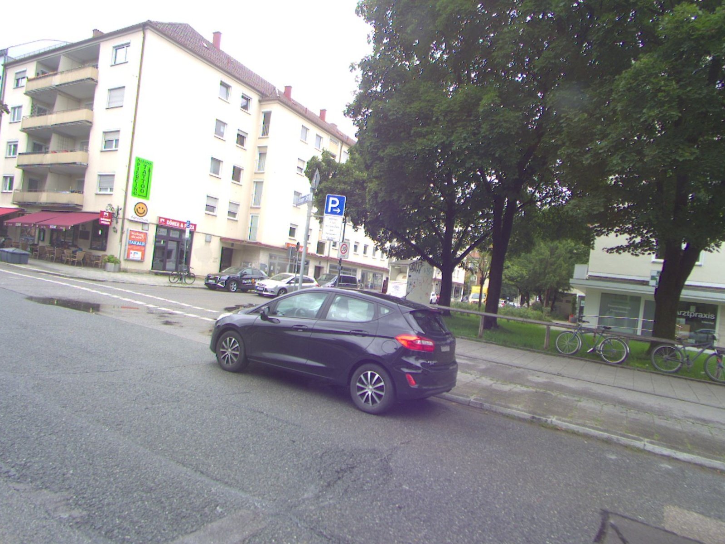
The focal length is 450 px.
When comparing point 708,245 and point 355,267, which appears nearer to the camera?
point 708,245

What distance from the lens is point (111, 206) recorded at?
28950 millimetres

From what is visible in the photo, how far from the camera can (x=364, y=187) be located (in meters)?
19.5

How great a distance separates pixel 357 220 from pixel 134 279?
1339 centimetres

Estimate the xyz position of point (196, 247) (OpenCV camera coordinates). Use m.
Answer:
(-11.95, -1.69, 32.58)

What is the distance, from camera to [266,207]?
35.7 metres

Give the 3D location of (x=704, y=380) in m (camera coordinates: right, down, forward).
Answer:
(8.01, 2.44, 10.25)

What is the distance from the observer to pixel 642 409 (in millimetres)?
7252

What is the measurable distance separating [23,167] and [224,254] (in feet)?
52.1

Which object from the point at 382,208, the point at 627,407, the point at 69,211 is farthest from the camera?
the point at 69,211

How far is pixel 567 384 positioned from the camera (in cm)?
848

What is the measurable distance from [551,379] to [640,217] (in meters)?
4.06

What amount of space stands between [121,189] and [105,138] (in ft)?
14.0

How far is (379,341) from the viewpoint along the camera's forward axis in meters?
5.61

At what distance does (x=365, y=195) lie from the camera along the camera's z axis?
62.6 ft

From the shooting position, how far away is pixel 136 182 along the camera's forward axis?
28.4m

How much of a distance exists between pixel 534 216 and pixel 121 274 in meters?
23.4

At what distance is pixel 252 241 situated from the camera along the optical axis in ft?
119

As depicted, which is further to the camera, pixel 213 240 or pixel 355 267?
pixel 355 267

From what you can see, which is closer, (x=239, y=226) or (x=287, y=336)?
(x=287, y=336)

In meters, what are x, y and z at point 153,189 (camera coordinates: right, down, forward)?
(-13.53, -5.14, 29.40)

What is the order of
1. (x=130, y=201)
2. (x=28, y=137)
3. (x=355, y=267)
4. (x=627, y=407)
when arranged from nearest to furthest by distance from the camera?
(x=627, y=407) → (x=130, y=201) → (x=28, y=137) → (x=355, y=267)

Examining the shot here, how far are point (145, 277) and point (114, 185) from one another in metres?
6.71
